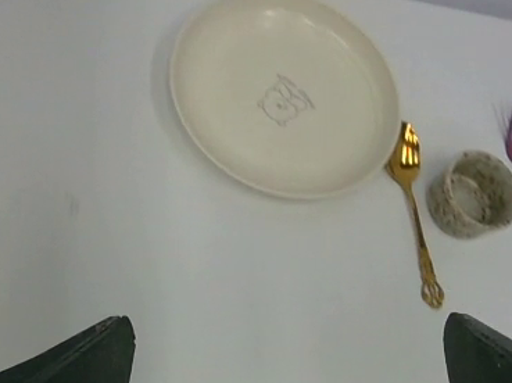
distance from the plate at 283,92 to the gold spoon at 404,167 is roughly 12 cm
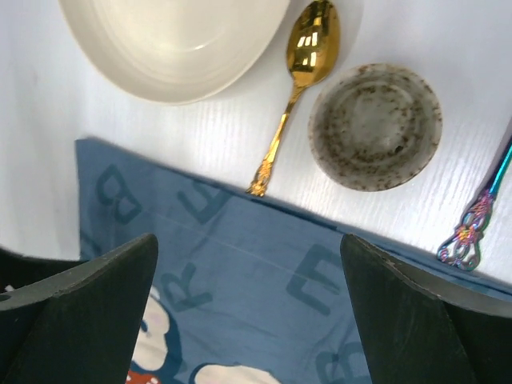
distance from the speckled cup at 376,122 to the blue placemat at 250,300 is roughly 19 cm
